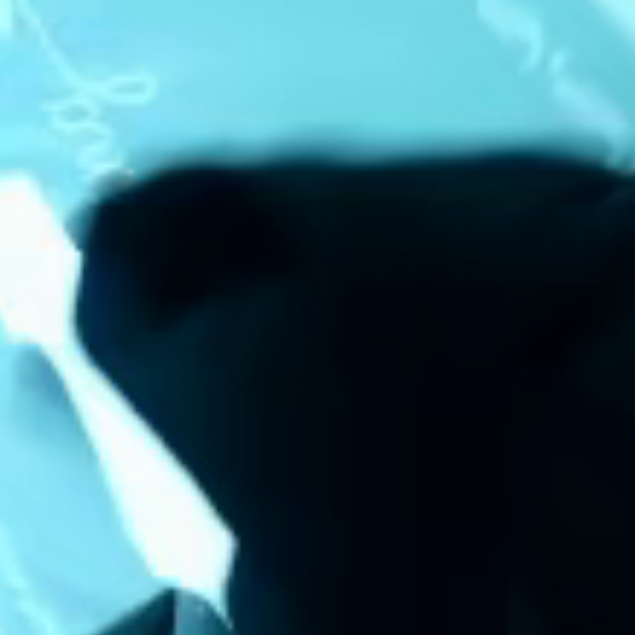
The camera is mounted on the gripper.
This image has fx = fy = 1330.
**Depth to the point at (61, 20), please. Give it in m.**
About 0.445m from the camera.

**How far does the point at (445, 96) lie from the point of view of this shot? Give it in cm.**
35.0cm from the camera.

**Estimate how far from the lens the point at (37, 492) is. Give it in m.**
The camera is 0.434m from the point at (37, 492).

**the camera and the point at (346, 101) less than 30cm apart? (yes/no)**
No

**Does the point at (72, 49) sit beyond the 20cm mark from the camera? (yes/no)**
Yes

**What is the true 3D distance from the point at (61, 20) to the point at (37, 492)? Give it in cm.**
Straight line: 15.6cm.

